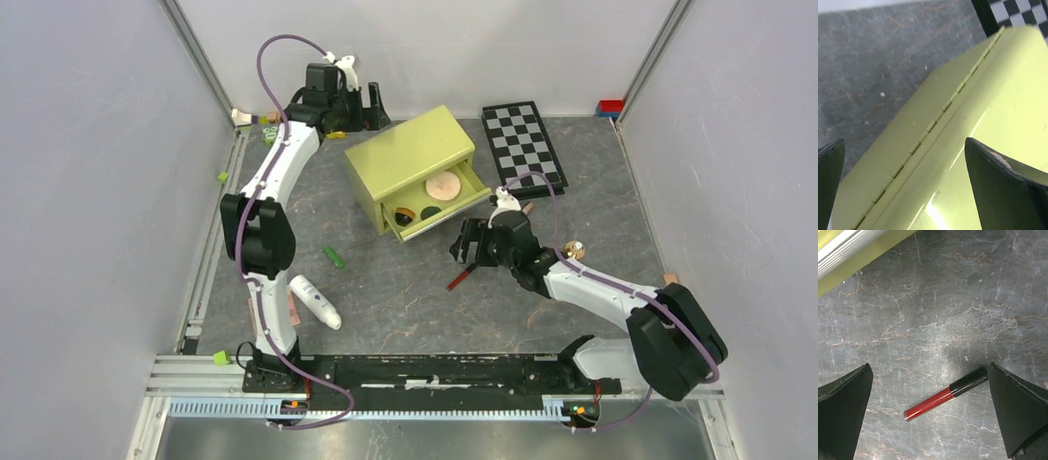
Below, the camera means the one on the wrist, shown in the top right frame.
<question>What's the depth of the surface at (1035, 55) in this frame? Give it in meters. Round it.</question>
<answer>Approximately 0.22 m.</answer>
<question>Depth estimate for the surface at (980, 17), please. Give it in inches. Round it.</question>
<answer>Roughly 18 in from the viewpoint.</answer>
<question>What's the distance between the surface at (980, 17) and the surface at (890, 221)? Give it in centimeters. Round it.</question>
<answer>approx 43 cm</answer>
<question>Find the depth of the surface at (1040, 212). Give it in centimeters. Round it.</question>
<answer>Maybe 7 cm.</answer>
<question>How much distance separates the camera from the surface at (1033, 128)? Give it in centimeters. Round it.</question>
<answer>22 cm from the camera.</answer>
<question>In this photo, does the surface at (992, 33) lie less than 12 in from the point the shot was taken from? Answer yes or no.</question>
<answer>No</answer>
